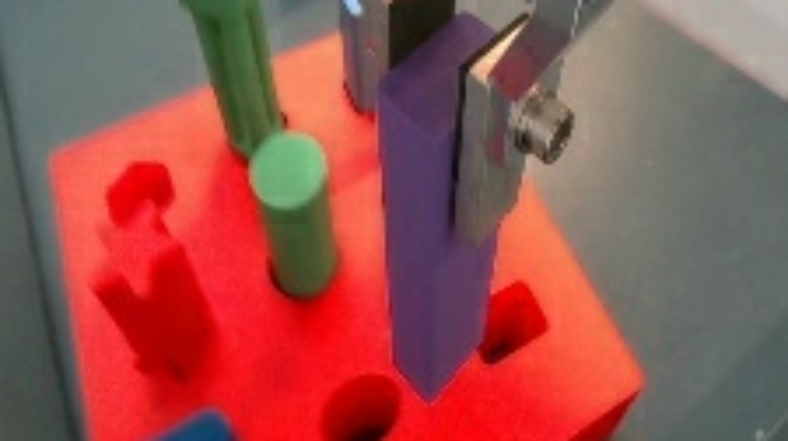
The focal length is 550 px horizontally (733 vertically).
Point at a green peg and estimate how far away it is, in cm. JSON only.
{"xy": [288, 176], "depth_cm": 23.1}
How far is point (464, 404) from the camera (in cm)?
24.4
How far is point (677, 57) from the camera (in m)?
0.413
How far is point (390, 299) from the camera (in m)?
0.182
